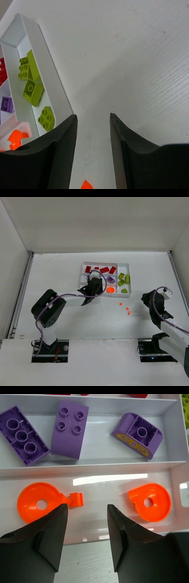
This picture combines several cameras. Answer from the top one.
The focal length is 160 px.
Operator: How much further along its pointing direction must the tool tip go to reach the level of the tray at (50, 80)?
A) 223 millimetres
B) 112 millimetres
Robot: B
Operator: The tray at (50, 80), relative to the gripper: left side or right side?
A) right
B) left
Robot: B
